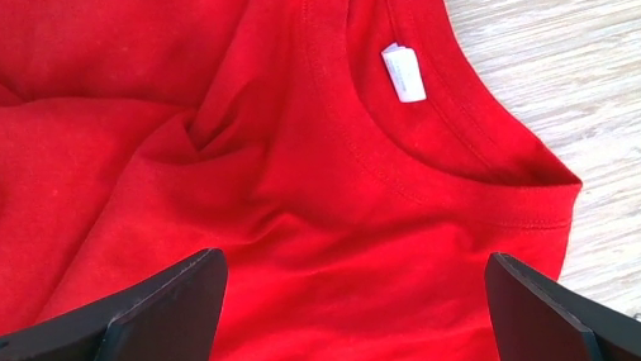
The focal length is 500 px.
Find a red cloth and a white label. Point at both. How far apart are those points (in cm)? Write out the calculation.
Red cloth: pixel (174, 90), depth ≈ 24.0 cm
White label: pixel (399, 58), depth ≈ 24.1 cm
Difference across the image ≈ 11.1 cm
Depth difference = 24.1 - 24.0 = 0.1 cm
Total distance = √(difference across the image² + depth difference²) = √(11.1² + 0.1²) = 11.1 cm
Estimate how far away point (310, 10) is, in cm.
23.6
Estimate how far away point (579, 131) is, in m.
0.267
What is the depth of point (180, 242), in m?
0.232
